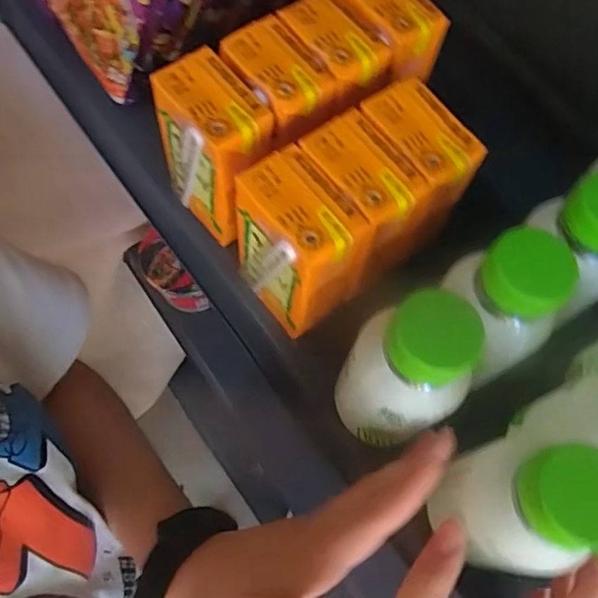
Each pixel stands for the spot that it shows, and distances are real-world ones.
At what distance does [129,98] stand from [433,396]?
32.9 centimetres

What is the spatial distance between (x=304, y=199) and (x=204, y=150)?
0.073m

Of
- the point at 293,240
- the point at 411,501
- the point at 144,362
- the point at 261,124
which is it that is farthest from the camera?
the point at 144,362

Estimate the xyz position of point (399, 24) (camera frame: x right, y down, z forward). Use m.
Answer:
(0.062, -0.170, 0.339)

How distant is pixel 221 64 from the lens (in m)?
0.315

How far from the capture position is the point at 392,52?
13.06 inches

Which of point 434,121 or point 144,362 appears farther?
point 144,362

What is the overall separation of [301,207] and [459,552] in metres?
0.181

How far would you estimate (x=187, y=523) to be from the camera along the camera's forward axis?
0.308 m

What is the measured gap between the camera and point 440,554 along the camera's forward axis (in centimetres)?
25.5

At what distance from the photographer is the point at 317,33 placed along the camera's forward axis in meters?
0.333

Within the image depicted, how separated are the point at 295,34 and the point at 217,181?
10.0cm

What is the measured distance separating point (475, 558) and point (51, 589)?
0.207 metres

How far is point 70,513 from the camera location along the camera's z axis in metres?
0.291

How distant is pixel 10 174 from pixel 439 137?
0.574m

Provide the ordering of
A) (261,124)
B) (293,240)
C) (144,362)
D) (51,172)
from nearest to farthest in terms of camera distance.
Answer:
(293,240) < (261,124) < (51,172) < (144,362)

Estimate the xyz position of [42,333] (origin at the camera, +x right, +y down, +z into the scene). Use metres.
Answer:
(-0.171, 0.023, 0.364)

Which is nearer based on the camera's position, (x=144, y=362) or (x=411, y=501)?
(x=411, y=501)

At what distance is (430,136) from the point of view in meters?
0.307

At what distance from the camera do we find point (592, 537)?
8.00 inches

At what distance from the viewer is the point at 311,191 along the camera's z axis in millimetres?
282

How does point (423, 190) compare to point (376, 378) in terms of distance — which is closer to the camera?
point (376, 378)

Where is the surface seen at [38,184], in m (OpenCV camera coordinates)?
(-0.332, -0.145, 0.695)
